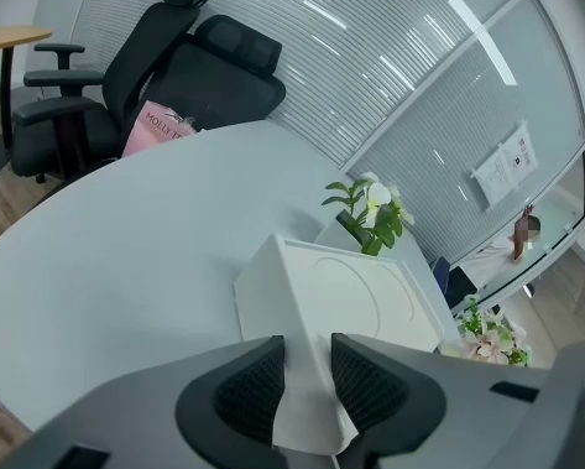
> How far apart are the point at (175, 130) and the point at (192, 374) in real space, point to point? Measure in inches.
26.3 inches.
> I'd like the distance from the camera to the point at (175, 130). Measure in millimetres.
500 millimetres.
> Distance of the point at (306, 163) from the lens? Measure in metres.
0.596 metres.
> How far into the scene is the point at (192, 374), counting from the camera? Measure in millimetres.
60 millimetres.
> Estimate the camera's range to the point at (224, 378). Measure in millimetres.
60 millimetres.
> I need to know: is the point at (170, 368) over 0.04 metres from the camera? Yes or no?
Yes.
